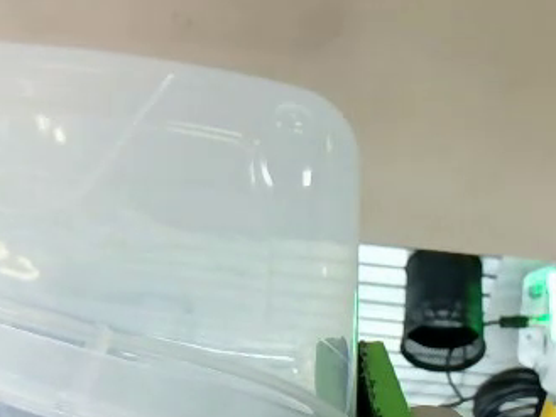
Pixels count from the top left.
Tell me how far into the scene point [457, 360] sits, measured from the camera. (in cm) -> 55.1 cm
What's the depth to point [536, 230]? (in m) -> 0.361 m
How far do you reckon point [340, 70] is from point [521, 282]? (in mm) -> 356 mm
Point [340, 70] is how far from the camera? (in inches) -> 12.4 in
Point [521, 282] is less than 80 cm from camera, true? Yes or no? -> Yes
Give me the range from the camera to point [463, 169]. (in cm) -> 34.3 cm
